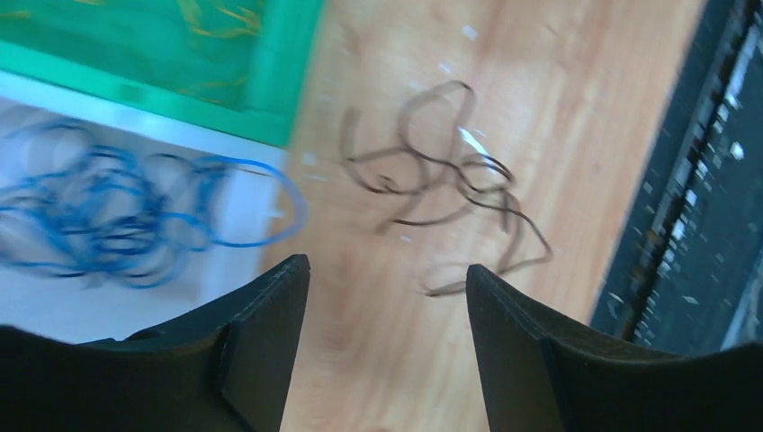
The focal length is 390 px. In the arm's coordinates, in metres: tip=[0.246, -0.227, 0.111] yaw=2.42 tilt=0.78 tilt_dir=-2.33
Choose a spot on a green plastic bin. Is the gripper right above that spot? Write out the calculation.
Green plastic bin: pixel (197, 60)
Where the gripper would land: (383, 233)
Error right in the picture ≈ -0.111 m
Error up in the picture ≈ 0.102 m
Picture right, in the arm's axes = (cos(yaw), sin(yaw)) = (cos(2.42), sin(2.42)) = (-0.751, 0.661)
Picture up, in the arm's axes = (-sin(yaw), cos(yaw)) = (-0.661, -0.751)
Move = error right * picture right + error up * picture up = -0.111 * (-0.751, 0.661) + 0.102 * (-0.661, -0.751) = (0.016, -0.150) m
Target = tip + move = (0.246, -0.227) + (0.016, -0.150) = (0.262, -0.377) m
Distance to move = sqrt(0.016^2 + (-0.150)^2) = 0.151 m
Lined up (within 0.02 m)? 0.151 >= 0.02, so no
